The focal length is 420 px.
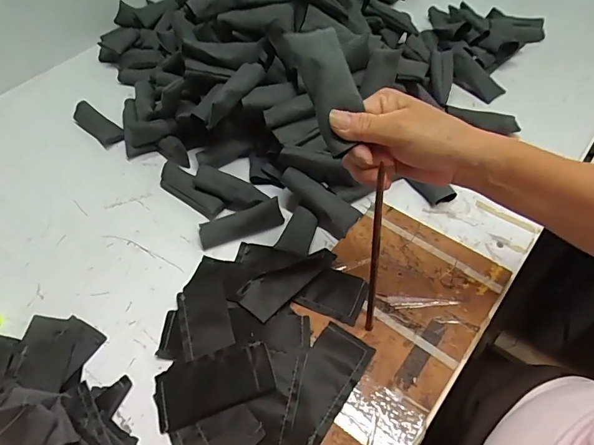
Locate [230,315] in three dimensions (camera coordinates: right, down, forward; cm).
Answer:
(-7.0, 9.9, 44.6)

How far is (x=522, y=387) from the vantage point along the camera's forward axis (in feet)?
1.498

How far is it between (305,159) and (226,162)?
17.8 cm

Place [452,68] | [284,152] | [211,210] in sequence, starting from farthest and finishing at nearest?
[452,68] > [211,210] > [284,152]

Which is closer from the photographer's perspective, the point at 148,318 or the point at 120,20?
the point at 148,318

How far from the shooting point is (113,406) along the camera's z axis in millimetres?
409

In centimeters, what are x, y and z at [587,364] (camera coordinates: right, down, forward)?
(66.2, 32.4, 96.0)

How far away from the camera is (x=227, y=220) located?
531 millimetres

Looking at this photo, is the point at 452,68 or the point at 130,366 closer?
the point at 130,366

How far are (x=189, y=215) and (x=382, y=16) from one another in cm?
43.7

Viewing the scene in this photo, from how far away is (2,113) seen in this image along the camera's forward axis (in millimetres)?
722

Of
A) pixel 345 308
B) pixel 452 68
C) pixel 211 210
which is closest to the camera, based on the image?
pixel 345 308

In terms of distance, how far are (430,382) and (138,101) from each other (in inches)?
22.20

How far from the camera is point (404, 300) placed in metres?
0.453

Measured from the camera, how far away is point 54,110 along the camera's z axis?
0.721 metres

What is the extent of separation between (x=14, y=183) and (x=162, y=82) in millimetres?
265

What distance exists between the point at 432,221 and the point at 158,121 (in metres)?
0.406

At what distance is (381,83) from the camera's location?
0.536 metres

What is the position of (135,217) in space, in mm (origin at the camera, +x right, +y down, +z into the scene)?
(-216, -6, 562)

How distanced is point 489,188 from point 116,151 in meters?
0.536

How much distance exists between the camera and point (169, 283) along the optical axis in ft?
1.633

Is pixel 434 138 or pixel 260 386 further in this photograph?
pixel 260 386

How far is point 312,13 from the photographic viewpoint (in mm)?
569
